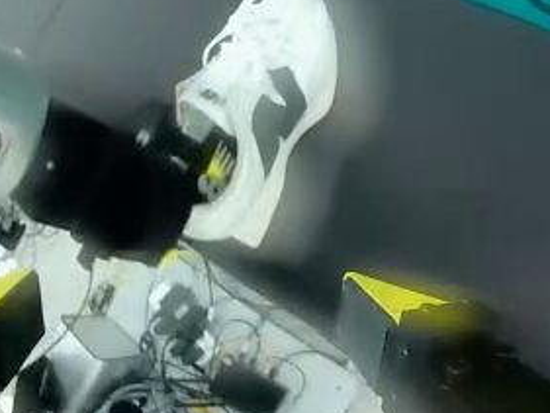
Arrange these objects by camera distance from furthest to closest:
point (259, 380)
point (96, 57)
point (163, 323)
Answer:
point (163, 323)
point (259, 380)
point (96, 57)

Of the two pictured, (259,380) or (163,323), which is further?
(163,323)

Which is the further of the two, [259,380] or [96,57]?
[259,380]

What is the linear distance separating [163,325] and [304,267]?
88.2 centimetres

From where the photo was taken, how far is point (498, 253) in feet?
1.086

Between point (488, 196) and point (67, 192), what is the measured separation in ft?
1.104

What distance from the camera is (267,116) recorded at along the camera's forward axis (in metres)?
0.369

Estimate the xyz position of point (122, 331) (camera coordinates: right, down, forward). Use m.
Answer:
(-0.473, 0.423, 1.242)

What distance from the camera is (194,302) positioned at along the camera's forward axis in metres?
1.159

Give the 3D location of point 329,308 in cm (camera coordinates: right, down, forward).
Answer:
(5.4, 9.7, 38.3)

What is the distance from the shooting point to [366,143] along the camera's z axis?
0.395 meters

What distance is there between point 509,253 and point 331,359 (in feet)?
2.541

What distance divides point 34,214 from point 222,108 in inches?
7.22

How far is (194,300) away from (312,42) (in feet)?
3.041

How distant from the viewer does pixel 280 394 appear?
3.369ft

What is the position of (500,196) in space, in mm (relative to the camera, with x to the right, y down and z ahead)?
(206, 0, 337)

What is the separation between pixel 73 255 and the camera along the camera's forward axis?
1.540 meters

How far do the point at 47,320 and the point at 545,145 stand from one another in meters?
1.782

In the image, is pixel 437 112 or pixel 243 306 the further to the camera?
pixel 243 306

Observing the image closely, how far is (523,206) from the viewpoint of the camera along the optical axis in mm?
327

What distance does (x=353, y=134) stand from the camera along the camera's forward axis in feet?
1.321

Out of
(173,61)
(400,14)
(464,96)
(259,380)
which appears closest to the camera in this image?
(464,96)

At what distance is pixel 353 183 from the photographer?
39.5cm
